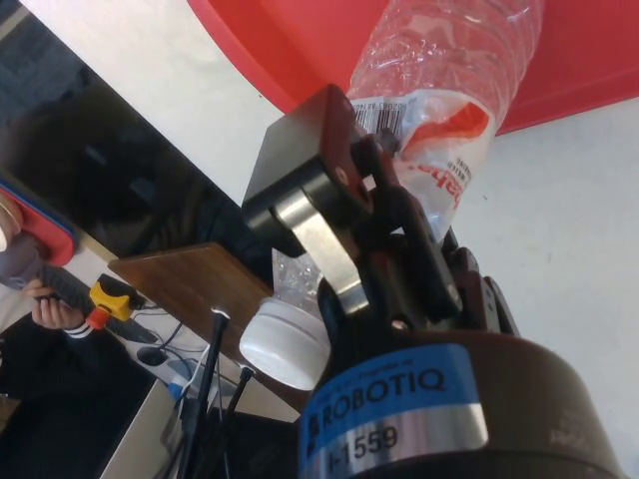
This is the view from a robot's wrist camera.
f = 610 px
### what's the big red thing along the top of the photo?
it looks like a red plastic tray.

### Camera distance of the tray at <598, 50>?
Around 33.3 cm.

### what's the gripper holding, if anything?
a clear plastic bottle

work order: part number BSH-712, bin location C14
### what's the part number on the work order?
the part number is BSH-712.

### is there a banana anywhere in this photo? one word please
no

